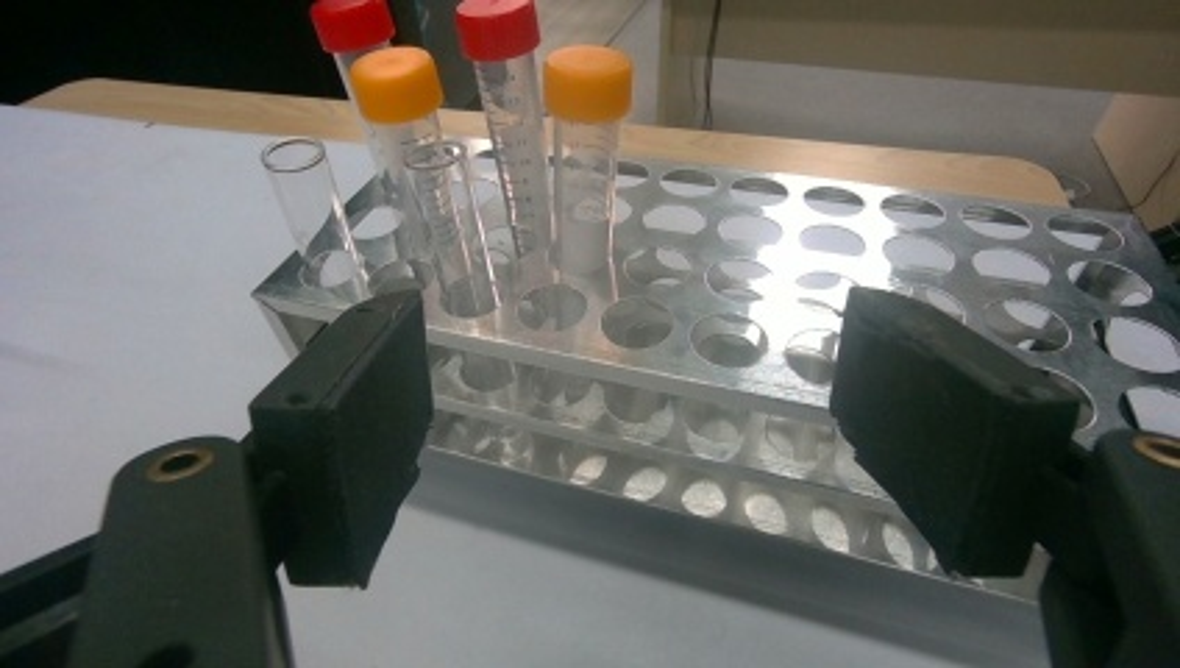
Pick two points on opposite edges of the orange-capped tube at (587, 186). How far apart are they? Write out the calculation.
Real size ≈ 5.8 cm
Opposite edges: (587, 48), (587, 274)
Size in the image = 274 - 48 = 226 px
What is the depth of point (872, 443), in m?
0.095
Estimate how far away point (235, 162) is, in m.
0.385
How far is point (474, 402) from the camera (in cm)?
17.8
